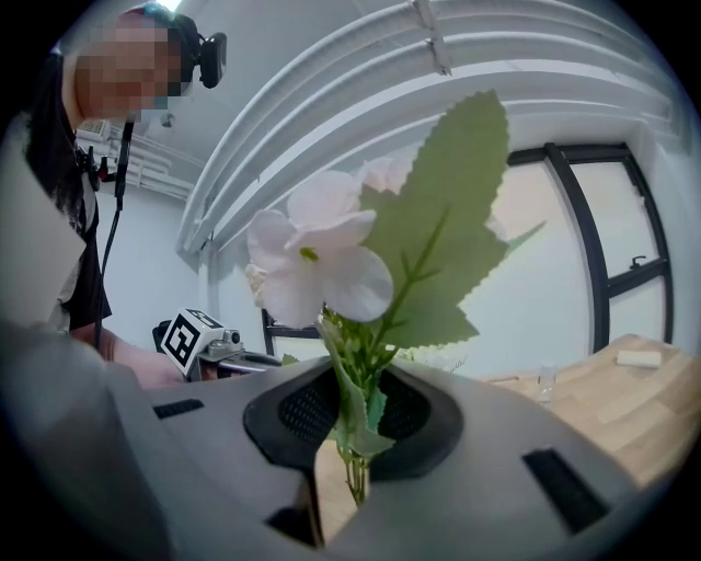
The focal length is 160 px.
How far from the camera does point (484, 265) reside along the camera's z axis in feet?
0.250

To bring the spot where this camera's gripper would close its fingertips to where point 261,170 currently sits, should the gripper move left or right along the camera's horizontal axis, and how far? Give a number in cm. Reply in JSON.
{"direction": "left", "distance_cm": 58.4}

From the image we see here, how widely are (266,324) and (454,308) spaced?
183.5 cm

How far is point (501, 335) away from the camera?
0.681 metres

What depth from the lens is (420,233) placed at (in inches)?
3.01

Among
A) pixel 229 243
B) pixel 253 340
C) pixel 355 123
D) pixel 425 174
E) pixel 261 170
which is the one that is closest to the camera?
pixel 425 174

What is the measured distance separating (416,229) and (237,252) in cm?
189.6

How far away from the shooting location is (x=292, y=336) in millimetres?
1405

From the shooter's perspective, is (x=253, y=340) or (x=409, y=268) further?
(x=253, y=340)

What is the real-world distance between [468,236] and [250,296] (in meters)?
1.837

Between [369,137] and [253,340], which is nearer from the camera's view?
[369,137]

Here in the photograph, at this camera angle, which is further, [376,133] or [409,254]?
[376,133]

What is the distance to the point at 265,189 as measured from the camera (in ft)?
3.657

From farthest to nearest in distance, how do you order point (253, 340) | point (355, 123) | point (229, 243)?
point (229, 243)
point (253, 340)
point (355, 123)

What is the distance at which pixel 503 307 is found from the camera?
2.262ft

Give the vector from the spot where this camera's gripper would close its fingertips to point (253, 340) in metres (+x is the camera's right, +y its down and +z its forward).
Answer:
(-0.989, 0.585, 1.357)

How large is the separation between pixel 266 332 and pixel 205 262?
1.181 m

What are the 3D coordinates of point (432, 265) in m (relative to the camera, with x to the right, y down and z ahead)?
(0.039, -0.006, 0.077)

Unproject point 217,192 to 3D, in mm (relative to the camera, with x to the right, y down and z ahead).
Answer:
(-1818, -1140, 1716)

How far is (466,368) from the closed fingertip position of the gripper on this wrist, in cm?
103.3

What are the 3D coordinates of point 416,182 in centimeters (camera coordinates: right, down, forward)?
(3.3, -4.8, 7.4)

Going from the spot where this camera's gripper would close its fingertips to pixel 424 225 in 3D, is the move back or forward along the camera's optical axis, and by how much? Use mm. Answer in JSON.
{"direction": "back", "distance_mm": 31}

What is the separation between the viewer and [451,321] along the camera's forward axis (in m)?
0.079

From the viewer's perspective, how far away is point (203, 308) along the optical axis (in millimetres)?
1523

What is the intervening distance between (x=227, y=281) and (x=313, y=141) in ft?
5.481

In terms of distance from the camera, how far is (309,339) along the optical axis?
4.269ft

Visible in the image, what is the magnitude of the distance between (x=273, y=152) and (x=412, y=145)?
770mm
